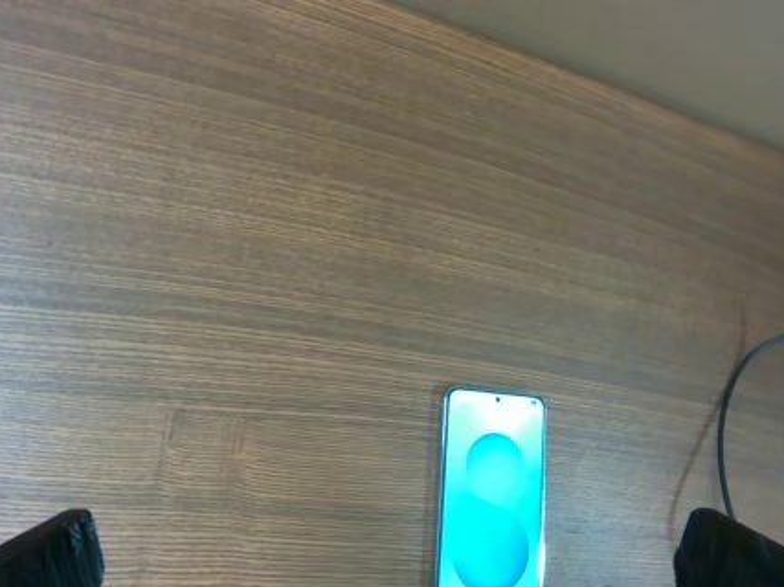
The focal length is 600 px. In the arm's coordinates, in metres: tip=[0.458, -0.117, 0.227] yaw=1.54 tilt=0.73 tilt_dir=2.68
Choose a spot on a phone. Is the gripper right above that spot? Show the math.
Phone: pixel (489, 571)
Going straight down, the gripper lands at: (232, 477)
Offset right in the image ≈ 0.150 m
Offset up in the image ≈ -0.054 m
Image right, in the arm's axes = (cos(yaw), sin(yaw)) = (cos(1.54), sin(1.54)) = (0.031, 1.000)
Image up, in the arm's axes = (-sin(yaw), cos(yaw)) = (-1.000, 0.031)
Move = offset right * image right + offset up * image up = 0.150 * (0.031, 1.000) + (-0.054) * (-1.000, 0.031) = (0.059, 0.148) m
New position = tip + move = (0.458, -0.117) + (0.059, 0.148) = (0.517, 0.031) m
Distance to move = sqrt(0.059^2 + 0.148^2) = 0.159 m
Lined up (within 0.02 m)? 0.159 >= 0.02, so no
